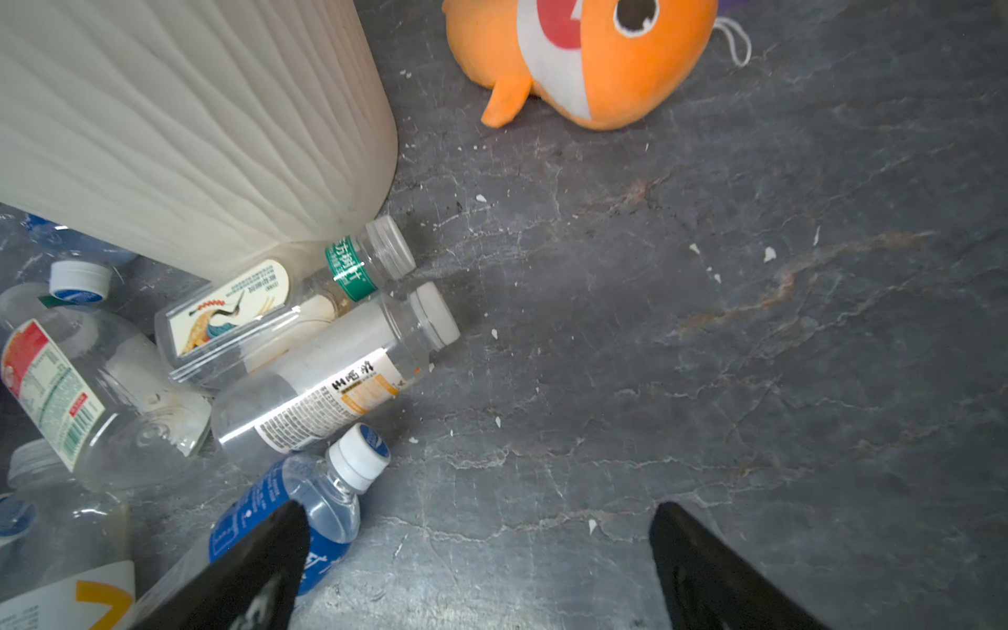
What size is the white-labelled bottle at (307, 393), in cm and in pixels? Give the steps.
Actual size: about 14.7 cm
Opposite edges: (221, 448), (446, 307)
Size in the image = sqrt((446 - 221)^2 + (448 - 307)^2) = 266 px
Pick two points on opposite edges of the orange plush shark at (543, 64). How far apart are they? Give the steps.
Actual size: about 17.1 cm
Opposite edges: (460, 64), (694, 64)
Size in the image = 694 - 460 = 234 px
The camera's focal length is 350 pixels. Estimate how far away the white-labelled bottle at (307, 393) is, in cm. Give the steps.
Depth = focal length * actual size / size in the image = 350 * 14.7 / 266 = 19.3 cm
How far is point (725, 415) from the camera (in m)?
0.220
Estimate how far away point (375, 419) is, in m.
0.248
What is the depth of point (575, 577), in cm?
20.7
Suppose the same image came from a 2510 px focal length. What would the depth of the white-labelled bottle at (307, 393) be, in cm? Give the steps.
Depth = focal length * actual size / size in the image = 2510 * 14.7 / 266 = 138.7 cm
